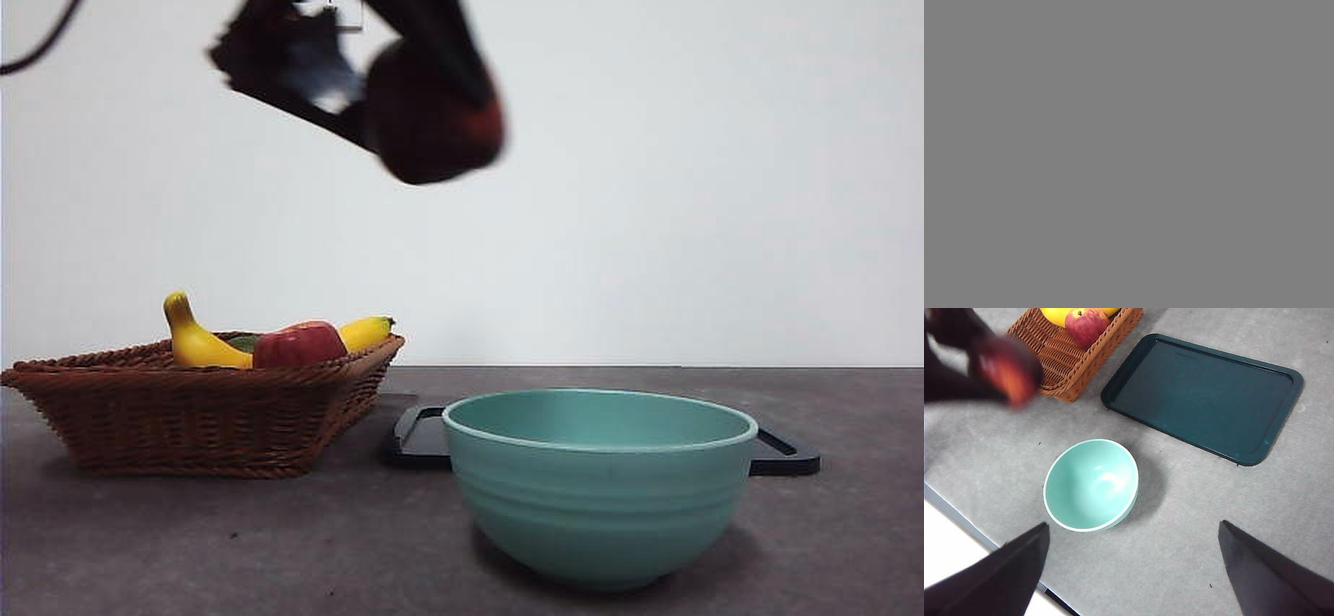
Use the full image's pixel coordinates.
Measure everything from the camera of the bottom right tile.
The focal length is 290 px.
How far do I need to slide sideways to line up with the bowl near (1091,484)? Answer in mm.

60 to the left

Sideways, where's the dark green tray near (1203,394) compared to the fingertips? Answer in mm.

103 to the right

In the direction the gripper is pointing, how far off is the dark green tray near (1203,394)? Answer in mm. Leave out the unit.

334

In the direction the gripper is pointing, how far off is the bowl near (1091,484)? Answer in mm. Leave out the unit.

264

